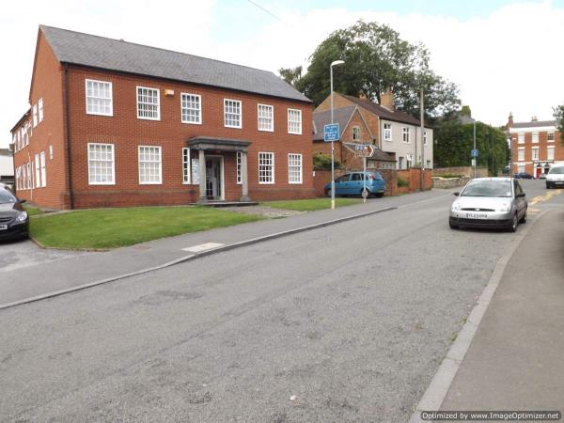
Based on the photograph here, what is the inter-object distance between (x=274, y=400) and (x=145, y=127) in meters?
21.2

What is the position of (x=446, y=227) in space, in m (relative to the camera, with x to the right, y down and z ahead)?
(5.07, 0.48, 13.74)

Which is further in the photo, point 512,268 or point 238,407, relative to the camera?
point 512,268

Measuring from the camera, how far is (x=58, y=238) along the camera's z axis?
1331cm

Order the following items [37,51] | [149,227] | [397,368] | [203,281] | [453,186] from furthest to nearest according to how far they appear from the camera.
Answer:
[453,186] → [37,51] → [149,227] → [203,281] → [397,368]

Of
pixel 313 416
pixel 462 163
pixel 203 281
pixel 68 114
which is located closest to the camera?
pixel 313 416

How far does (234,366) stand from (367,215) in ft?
48.2

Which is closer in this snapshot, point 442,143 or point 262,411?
point 262,411

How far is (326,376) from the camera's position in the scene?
4.03 m

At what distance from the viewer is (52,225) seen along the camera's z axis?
16047 mm

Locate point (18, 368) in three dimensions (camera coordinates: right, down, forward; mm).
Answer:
(-2625, 1567, 4422)

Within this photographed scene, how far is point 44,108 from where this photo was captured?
24.5m

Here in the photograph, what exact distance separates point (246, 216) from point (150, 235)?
4996mm

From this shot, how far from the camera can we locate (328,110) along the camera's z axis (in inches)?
1825

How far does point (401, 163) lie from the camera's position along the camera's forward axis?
163 feet

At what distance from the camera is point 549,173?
35.7m

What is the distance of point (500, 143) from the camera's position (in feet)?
232

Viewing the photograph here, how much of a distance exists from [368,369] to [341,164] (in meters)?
35.2

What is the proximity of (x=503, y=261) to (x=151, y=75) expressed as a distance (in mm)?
19678

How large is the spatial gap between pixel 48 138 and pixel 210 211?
1132 centimetres

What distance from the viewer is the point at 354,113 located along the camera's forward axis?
136 ft

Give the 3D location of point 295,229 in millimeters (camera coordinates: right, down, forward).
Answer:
(425, 571, 13844)

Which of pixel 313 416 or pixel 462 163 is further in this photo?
pixel 462 163
